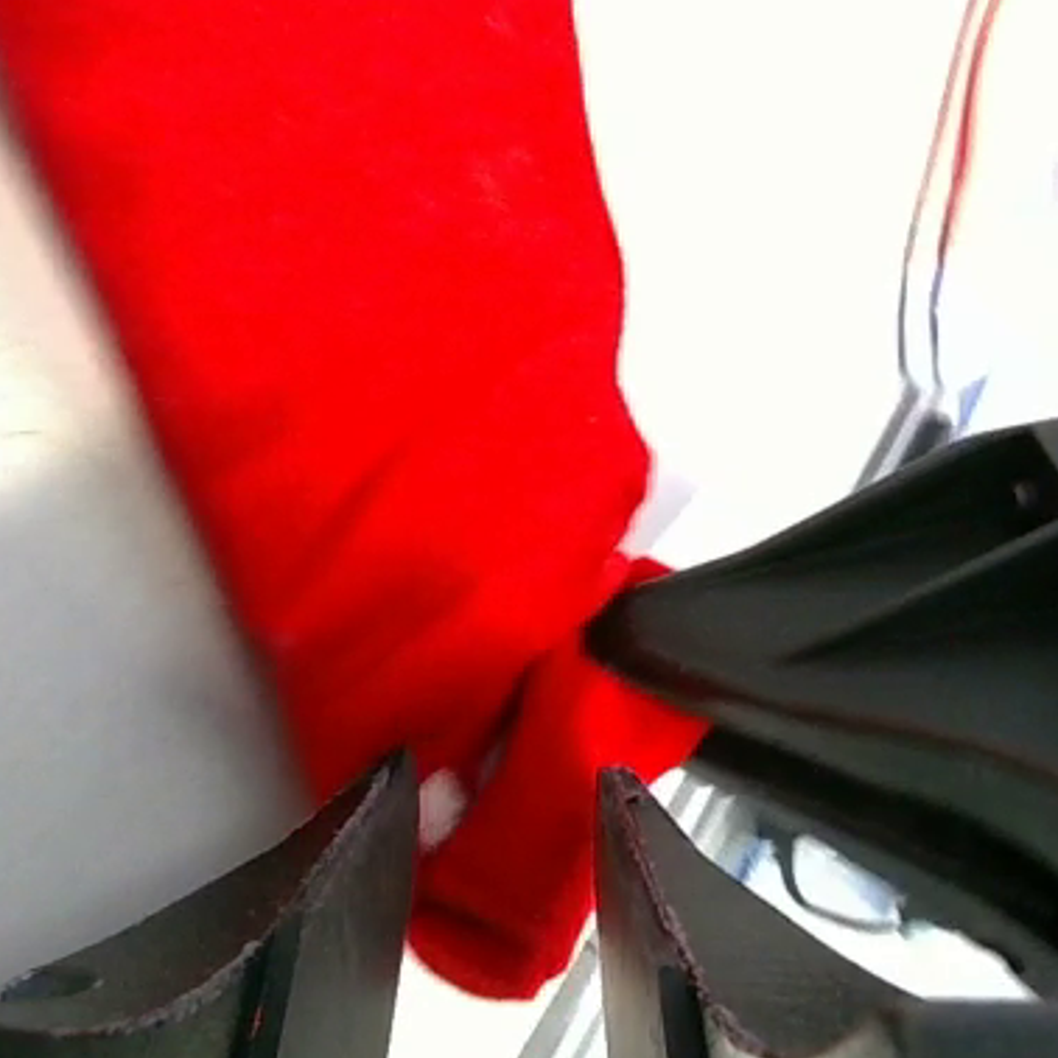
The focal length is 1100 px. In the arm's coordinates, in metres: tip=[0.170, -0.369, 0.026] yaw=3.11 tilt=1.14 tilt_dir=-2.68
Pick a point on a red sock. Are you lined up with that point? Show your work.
Red sock: pixel (326, 188)
Where the gripper would land if lowered straight down: (424, 764)
Error right in the image ≈ -0.015 m
Error up in the image ≈ 0.076 m
Image right, in the arm's axes = (cos(yaw), sin(yaw)) = (cos(3.11), sin(3.11)) = (-1.000, 0.032)
Image up, in the arm's axes = (-sin(yaw), cos(yaw)) = (-0.032, -1.000)
Move = error right × image right + error up × image up = -0.015 × (-1.000, 0.032) + 0.076 × (-0.032, -1.000) = (0.013, -0.076) m
Goal = tip + move = (0.170, -0.369) + (0.013, -0.076) = (0.183, -0.445) m
Length of the move = √(0.013² + (-0.076)²) = 0.077 m
Lined up (within 0.02 m)? 0.077 ≥ 0.02, so no
